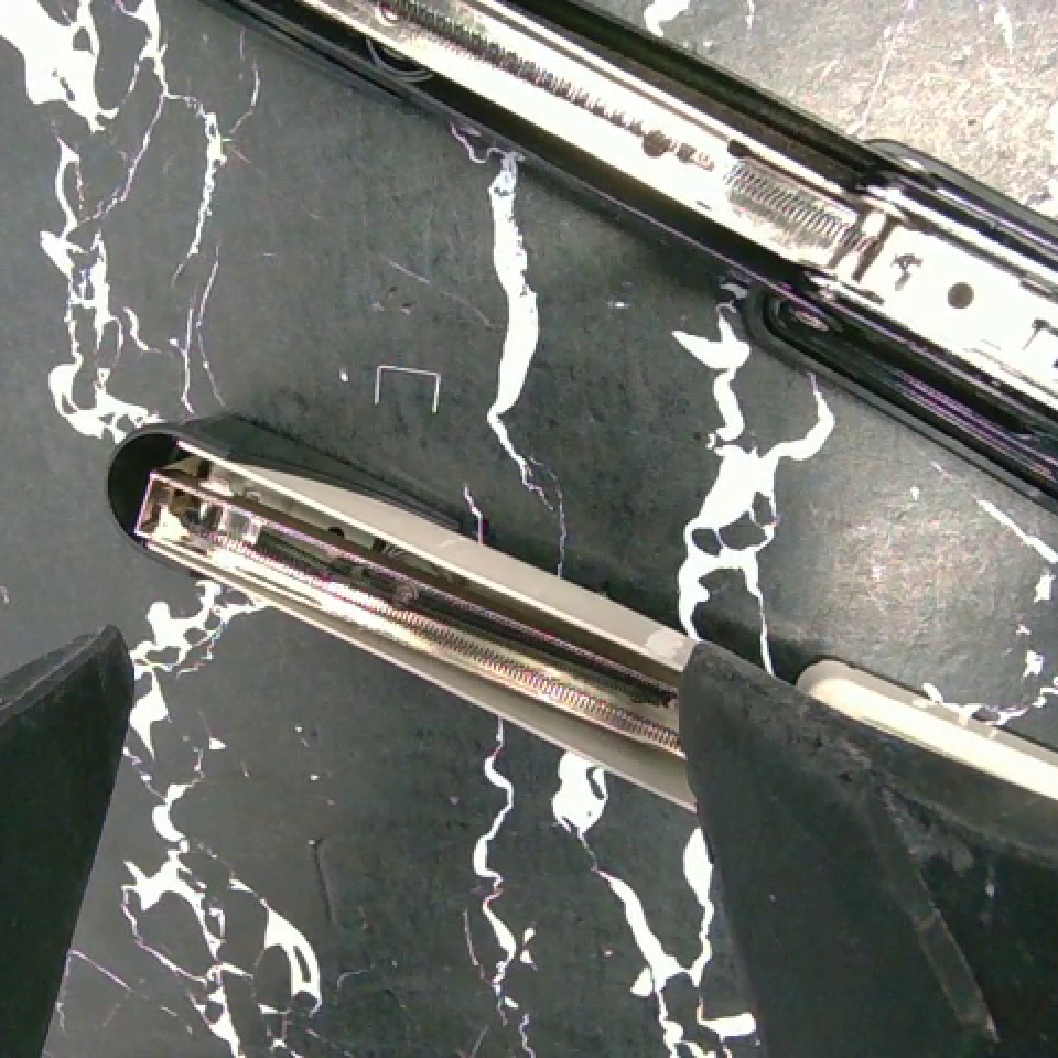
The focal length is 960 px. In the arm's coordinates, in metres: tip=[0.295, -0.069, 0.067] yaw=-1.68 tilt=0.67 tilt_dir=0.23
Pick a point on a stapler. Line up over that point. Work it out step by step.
Stapler: at (422, 596)
Where the gripper would land: (453, 577)
Error right in the picture ≈ -0.007 m
Error up in the picture ≈ -0.005 m
Picture right, in the arm's axes = (cos(yaw), sin(yaw)) = (cos(-1.68), sin(-1.68)) = (-0.109, -0.994)
Picture up, in the arm's axes = (-sin(yaw), cos(yaw)) = (0.994, -0.109)
Move = error right · picture right + error up · picture up = -0.007 · (-0.109, -0.994) + (-0.005) · (0.994, -0.109) = (-0.004, 0.008) m
New position = tip + move = (0.295, -0.069) + (-0.004, 0.008) = (0.291, -0.061) m
Length of the move = √((-0.004)² + 0.008²) = 0.009 m
Lined up before moving (within 0.02 m)? 0.009 < 0.02, so yes
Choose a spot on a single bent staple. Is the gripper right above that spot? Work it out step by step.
Single bent staple: at (408, 371)
Where the gripper would land: (453, 577)
Error right in the picture ≈ -0.011 m
Error up in the picture ≈ 0.039 m
Picture right, in the arm's axes = (cos(yaw), sin(yaw)) = (cos(-1.68), sin(-1.68)) = (-0.109, -0.994)
Picture up, in the arm's axes = (-sin(yaw), cos(yaw)) = (0.994, -0.109)
Move = error right · picture right + error up · picture up = -0.011 · (-0.109, -0.994) + 0.039 · (0.994, -0.109) = (0.040, 0.007) m
New position = tip + move = (0.295, -0.069) + (0.040, 0.007) = (0.335, -0.062) m
Length of the move = √(0.040² + 0.007²) = 0.041 m
Lined up (within 0.02 m)? 0.041 ≥ 0.02, so no
